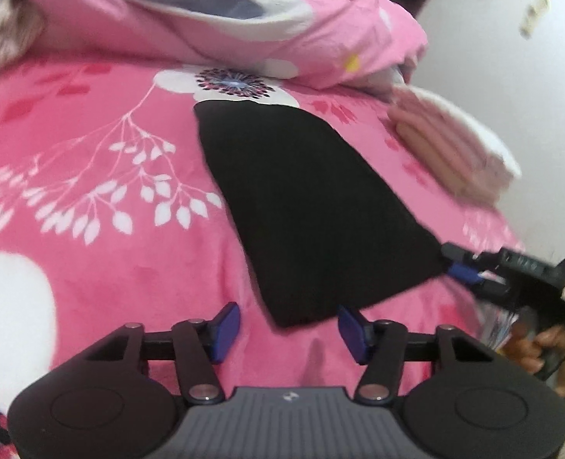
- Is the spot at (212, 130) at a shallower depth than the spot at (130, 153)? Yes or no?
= no
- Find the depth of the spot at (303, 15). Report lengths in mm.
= 398
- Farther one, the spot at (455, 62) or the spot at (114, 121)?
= spot at (455, 62)
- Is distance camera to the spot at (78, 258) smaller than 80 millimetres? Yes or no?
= no
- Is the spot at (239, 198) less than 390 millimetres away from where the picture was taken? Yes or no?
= yes
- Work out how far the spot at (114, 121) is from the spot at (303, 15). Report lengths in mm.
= 365
